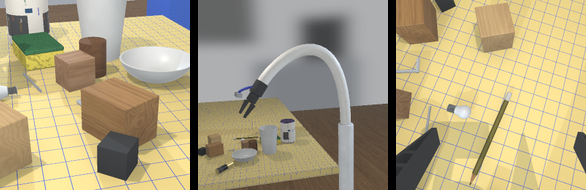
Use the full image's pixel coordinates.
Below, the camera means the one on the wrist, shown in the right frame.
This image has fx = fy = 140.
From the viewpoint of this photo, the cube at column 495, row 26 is 19.4 centimeters away.
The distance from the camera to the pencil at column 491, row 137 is 21.3 centimeters.
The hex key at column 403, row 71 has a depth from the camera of 23.9 centimeters.
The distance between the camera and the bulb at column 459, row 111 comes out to 21.0 centimeters.
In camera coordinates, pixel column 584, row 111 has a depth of 21.7 centimeters.
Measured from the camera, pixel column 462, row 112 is 20.9 centimeters away.
